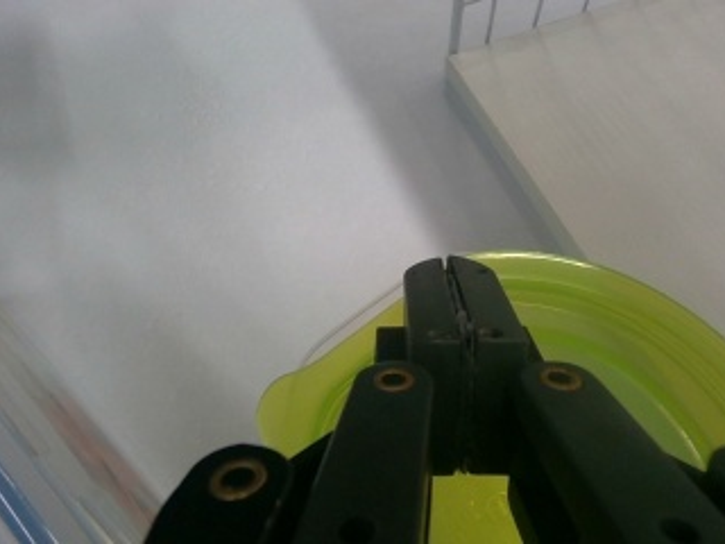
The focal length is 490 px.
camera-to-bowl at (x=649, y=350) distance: 137 mm
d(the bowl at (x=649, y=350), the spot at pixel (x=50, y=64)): 279 mm
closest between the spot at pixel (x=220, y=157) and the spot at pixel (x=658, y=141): the spot at pixel (x=658, y=141)
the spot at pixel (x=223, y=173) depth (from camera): 206 mm
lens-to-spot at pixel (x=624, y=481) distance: 50 mm
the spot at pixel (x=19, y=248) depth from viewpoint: 199 mm
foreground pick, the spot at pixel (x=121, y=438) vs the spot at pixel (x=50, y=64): the spot at pixel (x=121, y=438)
